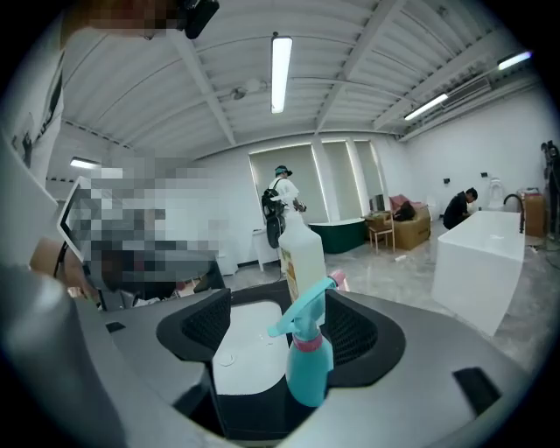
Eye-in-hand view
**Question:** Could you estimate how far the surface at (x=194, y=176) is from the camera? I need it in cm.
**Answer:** approx. 259.8 centimeters

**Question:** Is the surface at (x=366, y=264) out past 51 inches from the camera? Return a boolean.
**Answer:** true

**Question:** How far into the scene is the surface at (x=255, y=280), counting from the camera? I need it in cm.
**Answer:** approx. 213.3 centimeters

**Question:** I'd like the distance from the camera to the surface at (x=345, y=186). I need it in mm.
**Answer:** approx. 2948 millimeters

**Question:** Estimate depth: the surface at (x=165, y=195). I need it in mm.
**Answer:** approx. 2507 millimeters

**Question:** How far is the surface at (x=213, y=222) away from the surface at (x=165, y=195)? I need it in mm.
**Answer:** approx. 1484 millimeters

